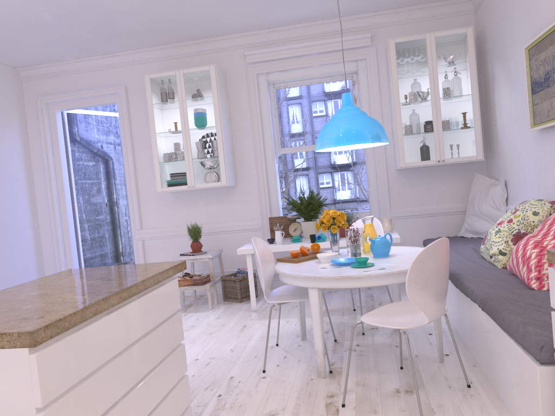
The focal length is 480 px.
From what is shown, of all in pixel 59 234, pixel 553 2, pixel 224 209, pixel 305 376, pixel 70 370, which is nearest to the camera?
pixel 70 370

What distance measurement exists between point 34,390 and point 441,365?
91.9 inches

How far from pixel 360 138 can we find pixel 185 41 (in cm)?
305

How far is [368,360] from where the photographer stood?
3.10 metres

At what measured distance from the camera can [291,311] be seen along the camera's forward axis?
4508 mm

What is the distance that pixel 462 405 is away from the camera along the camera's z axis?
7.82ft

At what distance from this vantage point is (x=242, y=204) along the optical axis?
5571 millimetres

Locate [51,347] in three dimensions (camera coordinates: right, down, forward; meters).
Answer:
(-0.64, 0.40, 1.37)

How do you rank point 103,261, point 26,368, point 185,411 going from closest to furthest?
point 26,368 → point 185,411 → point 103,261

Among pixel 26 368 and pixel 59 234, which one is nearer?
pixel 26 368

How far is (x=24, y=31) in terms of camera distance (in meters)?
4.70

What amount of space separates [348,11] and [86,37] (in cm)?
276

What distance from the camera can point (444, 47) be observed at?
186 inches

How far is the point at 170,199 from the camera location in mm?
5716

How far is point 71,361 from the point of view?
4.77 ft

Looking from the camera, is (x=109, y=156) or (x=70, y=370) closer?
(x=70, y=370)

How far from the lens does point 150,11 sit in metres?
4.51

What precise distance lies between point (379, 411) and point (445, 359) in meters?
0.79

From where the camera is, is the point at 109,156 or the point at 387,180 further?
the point at 109,156

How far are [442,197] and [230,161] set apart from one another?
2.35m

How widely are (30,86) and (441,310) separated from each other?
5626 mm

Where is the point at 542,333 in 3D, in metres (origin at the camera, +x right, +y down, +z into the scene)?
(1.05, 0.50, 1.90)

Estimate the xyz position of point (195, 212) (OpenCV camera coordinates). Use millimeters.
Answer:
(-970, 54, 5676)
